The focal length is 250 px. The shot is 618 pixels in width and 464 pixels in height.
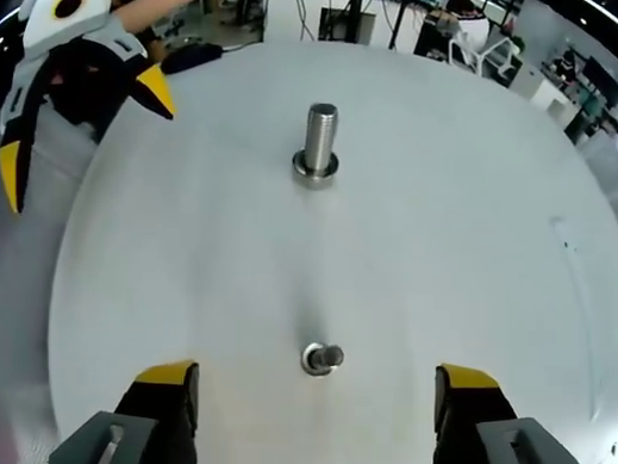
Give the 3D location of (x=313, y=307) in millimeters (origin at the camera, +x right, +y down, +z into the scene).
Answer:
(3, 47, 153)

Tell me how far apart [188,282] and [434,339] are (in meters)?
0.172

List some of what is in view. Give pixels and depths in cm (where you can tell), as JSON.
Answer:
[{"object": "small bolt", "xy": [320, 356]}, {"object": "large bolt", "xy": [319, 146], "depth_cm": 16.7}]

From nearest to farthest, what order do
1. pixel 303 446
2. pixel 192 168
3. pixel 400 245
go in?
1. pixel 303 446
2. pixel 400 245
3. pixel 192 168

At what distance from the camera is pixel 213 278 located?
157mm

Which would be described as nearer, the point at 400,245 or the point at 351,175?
the point at 400,245

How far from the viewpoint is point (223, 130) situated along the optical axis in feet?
0.766

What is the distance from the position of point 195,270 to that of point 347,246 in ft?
0.350

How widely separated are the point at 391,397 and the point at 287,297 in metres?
0.093

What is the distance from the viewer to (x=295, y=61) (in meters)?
0.336

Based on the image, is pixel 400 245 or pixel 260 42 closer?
pixel 400 245

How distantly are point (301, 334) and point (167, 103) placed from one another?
186 mm

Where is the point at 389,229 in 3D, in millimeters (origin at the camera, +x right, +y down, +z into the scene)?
(62, -3, 188)

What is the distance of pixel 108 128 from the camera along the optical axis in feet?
0.814

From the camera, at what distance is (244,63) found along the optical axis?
32.7 centimetres

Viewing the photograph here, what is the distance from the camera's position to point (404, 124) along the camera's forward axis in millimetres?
265

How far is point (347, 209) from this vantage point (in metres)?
0.193

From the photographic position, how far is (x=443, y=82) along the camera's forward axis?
0.369 metres
